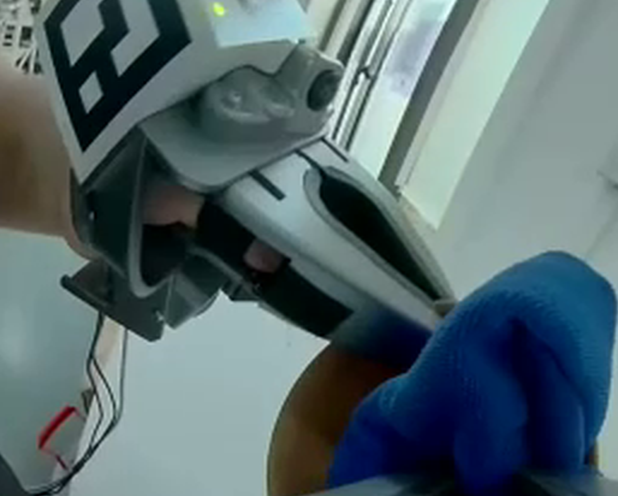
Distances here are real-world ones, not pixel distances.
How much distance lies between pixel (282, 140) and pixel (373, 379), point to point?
Approximately 0.095 meters
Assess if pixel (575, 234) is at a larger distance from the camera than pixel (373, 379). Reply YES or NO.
YES
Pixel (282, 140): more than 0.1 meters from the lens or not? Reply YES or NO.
YES
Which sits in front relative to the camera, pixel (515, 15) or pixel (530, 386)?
Pixel (530, 386)
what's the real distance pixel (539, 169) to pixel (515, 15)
Approximately 1.012 meters
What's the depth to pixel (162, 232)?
Approximately 0.142 meters
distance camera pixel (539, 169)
Approximately 0.560 meters
